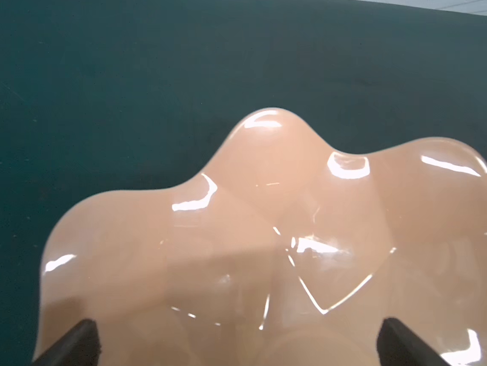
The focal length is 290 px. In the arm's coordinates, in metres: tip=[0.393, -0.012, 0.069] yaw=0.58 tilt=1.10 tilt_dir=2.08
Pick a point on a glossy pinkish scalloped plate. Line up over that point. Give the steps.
Glossy pinkish scalloped plate: at (275, 202)
Going straight down, the gripper lands at: (224, 359)
Error right in the picture ≈ 0.024 m
Error up in the picture ≈ 0.067 m
Picture right, in the arm's axes = (cos(yaw), sin(yaw)) = (cos(0.58), sin(0.58)) = (0.836, 0.548)
Picture up, in the arm's axes = (-sin(yaw), cos(yaw)) = (-0.548, 0.836)
Move = error right × picture right + error up × picture up = 0.024 × (0.836, 0.548) + 0.067 × (-0.548, 0.836) = (-0.017, 0.069) m
New position = tip + move = (0.393, -0.012) + (-0.017, 0.069) = (0.376, 0.057) m
Length of the move = √((-0.017)² + 0.069²) = 0.071 m
Lined up before moving (within 0.02 m)? 0.071 ≥ 0.02, so no
